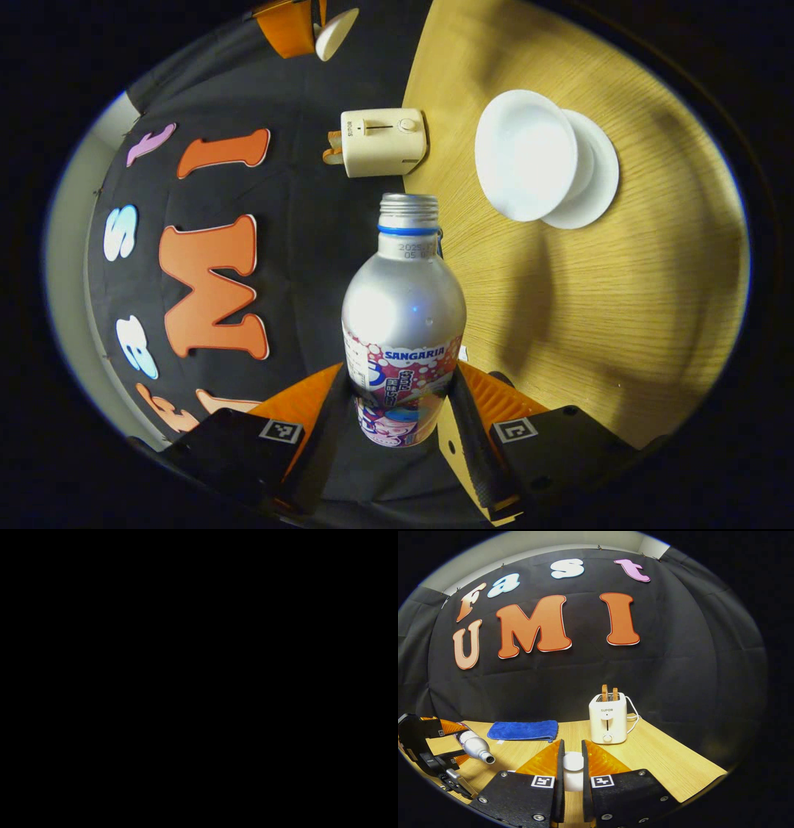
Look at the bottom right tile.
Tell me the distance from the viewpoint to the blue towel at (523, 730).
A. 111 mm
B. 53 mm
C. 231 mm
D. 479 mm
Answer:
D.
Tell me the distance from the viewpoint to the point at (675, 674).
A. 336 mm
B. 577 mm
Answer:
B.
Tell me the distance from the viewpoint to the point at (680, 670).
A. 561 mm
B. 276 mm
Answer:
A.
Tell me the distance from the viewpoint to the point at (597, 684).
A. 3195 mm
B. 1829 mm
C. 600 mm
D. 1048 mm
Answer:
C.
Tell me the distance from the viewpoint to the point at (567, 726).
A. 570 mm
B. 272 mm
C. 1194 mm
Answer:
A.
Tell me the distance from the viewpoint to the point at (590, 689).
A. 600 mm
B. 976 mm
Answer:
A.
